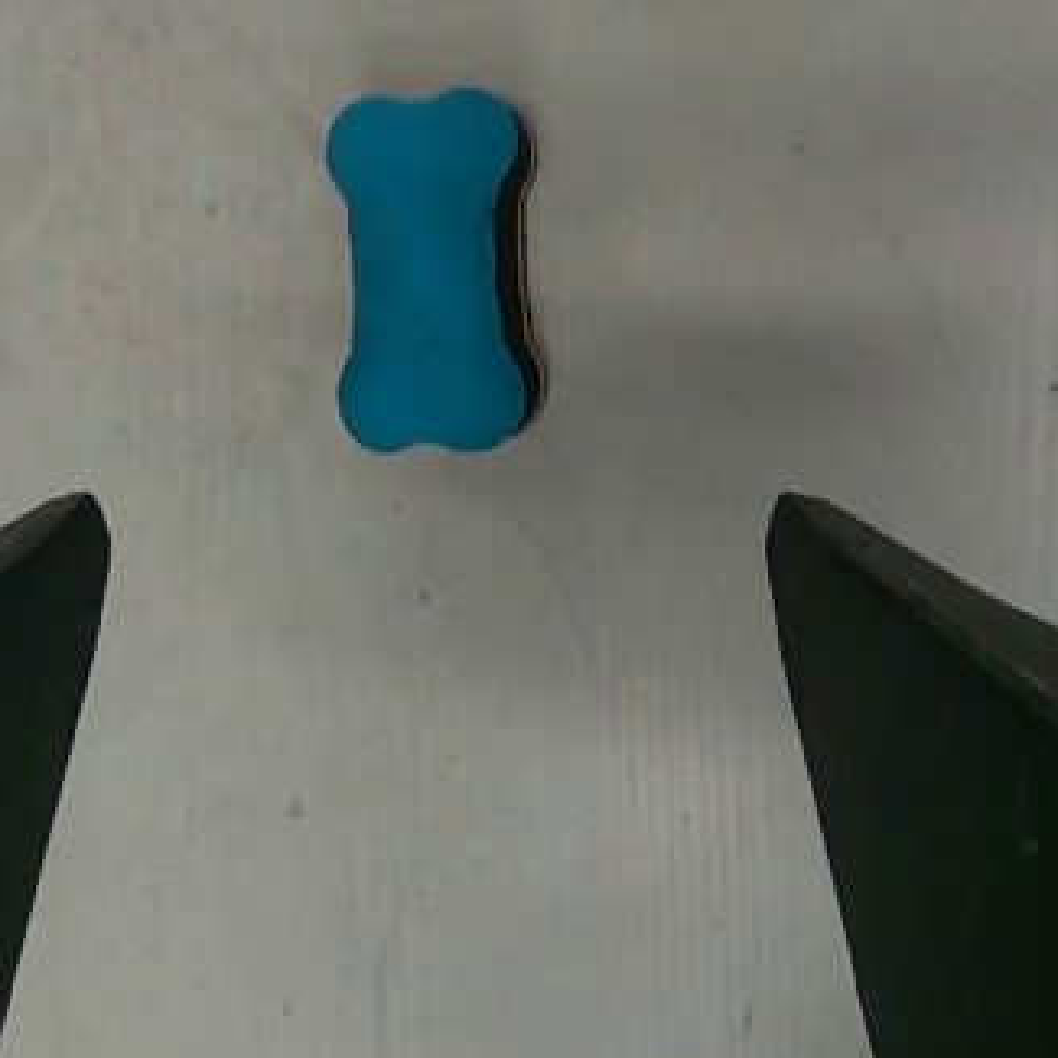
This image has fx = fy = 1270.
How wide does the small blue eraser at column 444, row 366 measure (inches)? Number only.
1.4

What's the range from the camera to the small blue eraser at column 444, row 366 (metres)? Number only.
0.254

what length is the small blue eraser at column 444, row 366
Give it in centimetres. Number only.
6.8

